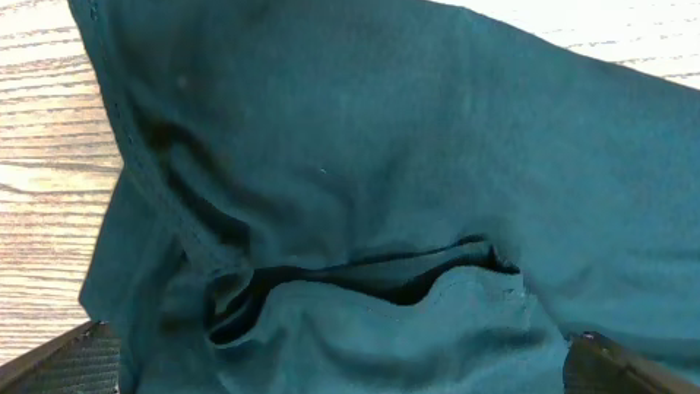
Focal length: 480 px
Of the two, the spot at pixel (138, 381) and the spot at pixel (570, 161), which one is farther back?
the spot at pixel (138, 381)
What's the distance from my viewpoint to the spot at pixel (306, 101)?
19.0 centimetres
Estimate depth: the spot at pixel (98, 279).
22.4 centimetres
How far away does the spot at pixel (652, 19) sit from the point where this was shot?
20.0 centimetres
